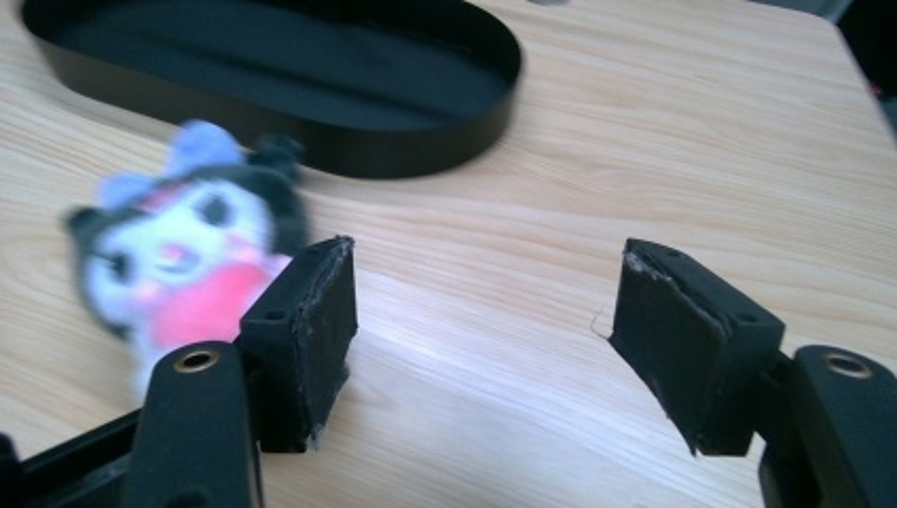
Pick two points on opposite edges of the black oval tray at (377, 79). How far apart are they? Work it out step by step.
Physical size ≈ 24.5 cm
Edge pixels: (75, 88), (515, 88)
Size in the image = 515 - 75 = 440 px
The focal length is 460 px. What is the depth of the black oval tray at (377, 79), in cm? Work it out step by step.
Depth = focal length × physical size / size in the image = 460 × 24.5 / 440 = 25.6 cm
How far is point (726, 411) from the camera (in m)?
0.073
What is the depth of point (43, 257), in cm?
18.2
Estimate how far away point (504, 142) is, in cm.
25.0
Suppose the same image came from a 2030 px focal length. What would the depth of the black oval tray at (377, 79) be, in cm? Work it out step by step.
Depth = focal length × physical size / size in the image = 2030 × 24.5 / 440 = 113.0 cm
